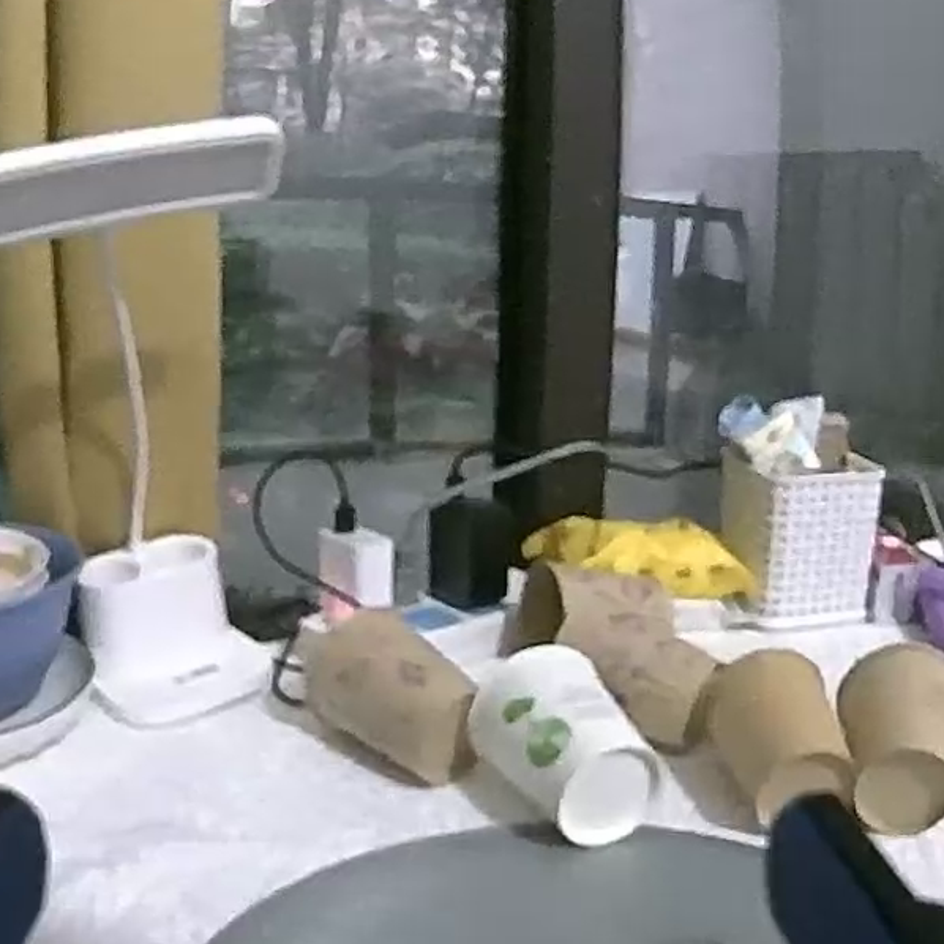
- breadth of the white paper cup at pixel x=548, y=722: 2 inches
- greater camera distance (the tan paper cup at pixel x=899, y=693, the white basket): The white basket
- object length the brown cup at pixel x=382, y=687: 4 inches
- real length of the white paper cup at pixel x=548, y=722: 4 inches
